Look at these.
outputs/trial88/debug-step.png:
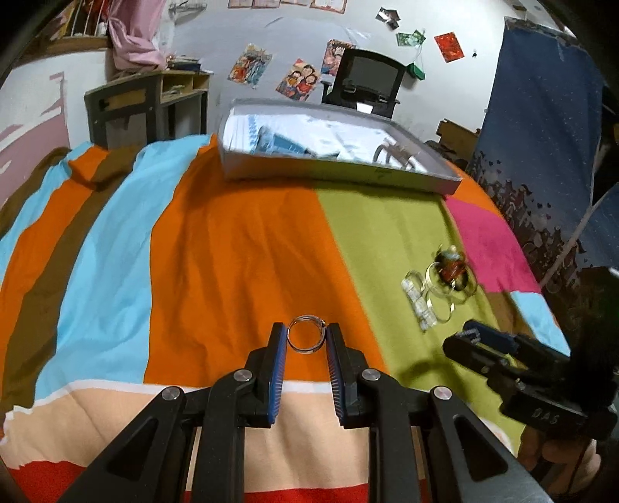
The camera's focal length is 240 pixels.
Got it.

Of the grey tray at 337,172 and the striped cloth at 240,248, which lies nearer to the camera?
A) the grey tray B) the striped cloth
B
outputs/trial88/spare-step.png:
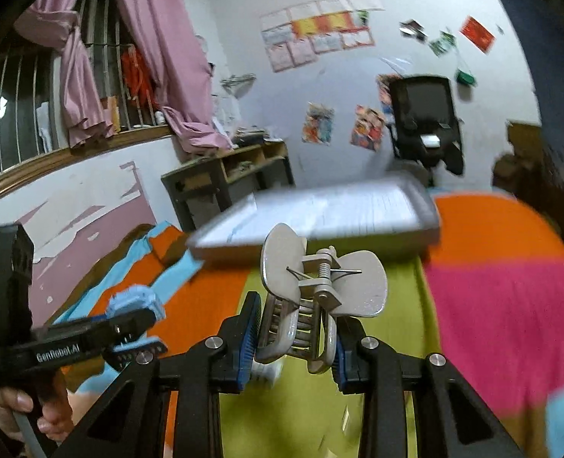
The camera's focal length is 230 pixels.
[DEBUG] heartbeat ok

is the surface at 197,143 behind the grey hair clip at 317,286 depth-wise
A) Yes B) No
A
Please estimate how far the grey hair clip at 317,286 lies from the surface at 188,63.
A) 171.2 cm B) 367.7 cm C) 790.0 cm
A
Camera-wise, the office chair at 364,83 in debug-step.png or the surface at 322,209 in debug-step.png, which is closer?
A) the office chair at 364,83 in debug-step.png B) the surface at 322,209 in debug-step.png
B
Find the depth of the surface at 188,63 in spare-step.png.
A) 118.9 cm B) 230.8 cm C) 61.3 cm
A
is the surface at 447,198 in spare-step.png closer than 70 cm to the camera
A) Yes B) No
A
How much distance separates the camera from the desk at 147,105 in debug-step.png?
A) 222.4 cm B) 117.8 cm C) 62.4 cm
C
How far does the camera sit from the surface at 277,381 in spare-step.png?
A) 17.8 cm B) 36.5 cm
A
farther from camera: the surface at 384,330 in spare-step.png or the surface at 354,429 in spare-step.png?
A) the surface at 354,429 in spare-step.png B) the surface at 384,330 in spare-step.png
B
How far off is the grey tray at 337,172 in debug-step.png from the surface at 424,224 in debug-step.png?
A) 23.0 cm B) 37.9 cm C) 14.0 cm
C
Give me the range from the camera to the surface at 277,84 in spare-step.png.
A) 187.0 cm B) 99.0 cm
A
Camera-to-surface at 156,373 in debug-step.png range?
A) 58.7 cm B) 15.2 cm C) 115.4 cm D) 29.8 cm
B
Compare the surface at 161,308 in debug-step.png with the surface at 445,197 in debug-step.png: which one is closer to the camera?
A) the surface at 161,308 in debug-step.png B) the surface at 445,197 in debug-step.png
A
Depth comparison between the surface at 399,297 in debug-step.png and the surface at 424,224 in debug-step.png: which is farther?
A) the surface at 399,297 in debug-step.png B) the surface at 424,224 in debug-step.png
B
